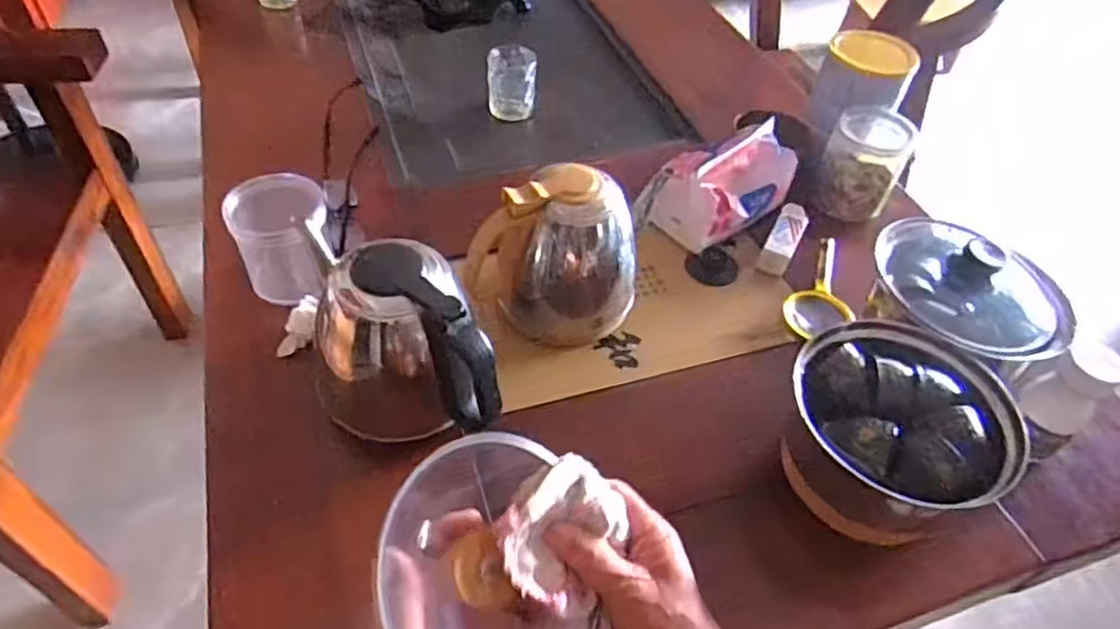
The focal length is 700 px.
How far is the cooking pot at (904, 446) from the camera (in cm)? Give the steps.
Endpoints: (778, 445), (1030, 445)
Physical span ≈ 19.7 cm
Apparent span = 1030 - 778 = 252 px
Depth = focal length * physical span / apparent span = 700 * 19.7 / 252 = 54.7 cm
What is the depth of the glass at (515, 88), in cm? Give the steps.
Endpoints: (512, 44), (512, 122)
Physical span ≈ 10.3 cm
Apparent span = 122 - 44 = 78 px
Depth = focal length * physical span / apparent span = 700 * 10.3 / 78 = 92.4 cm
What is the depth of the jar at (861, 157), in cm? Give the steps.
Endpoints: (889, 110), (834, 218)
Physical span ≈ 13.8 cm
Apparent span = sqrt((889 - 834)^2 + (218 - 110)^2) = 121 px
Depth = focal length * physical span / apparent span = 700 * 13.8 / 121 = 79.8 cm
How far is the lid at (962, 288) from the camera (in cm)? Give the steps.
Endpoints: (875, 241), (1073, 340)
Physical span ≈ 18.7 cm
Apparent span = sqrt((1073 - 875)^2 + (340 - 241)^2) = 221 px
Depth = focal length * physical span / apparent span = 700 * 18.7 / 221 = 59.2 cm
